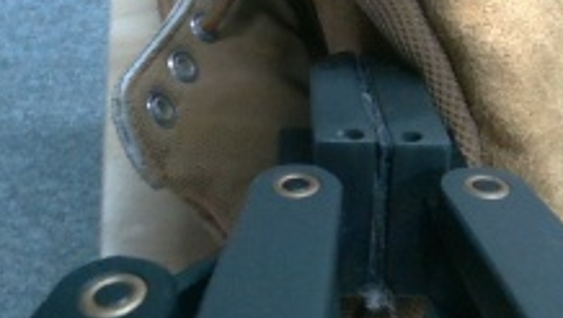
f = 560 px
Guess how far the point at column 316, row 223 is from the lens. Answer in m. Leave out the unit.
0.070

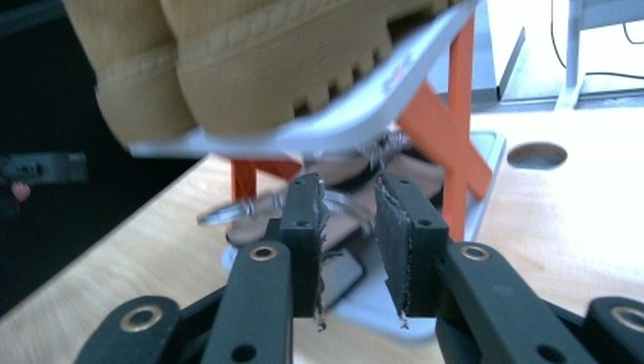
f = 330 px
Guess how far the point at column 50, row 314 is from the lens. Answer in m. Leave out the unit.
0.423

